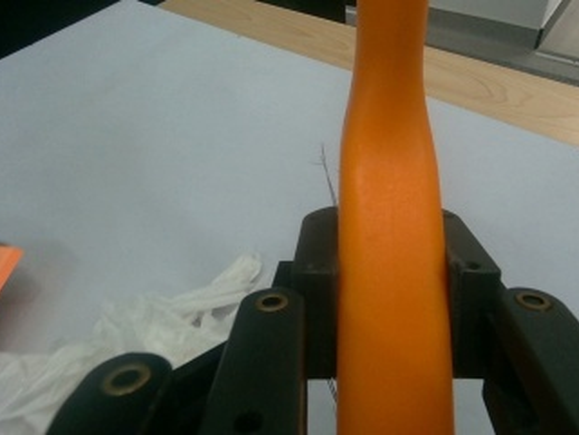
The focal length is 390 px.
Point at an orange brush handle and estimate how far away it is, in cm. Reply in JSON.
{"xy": [395, 367], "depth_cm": 7.4}
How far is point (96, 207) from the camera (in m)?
0.256
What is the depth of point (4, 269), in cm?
19.3
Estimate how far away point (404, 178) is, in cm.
9.0
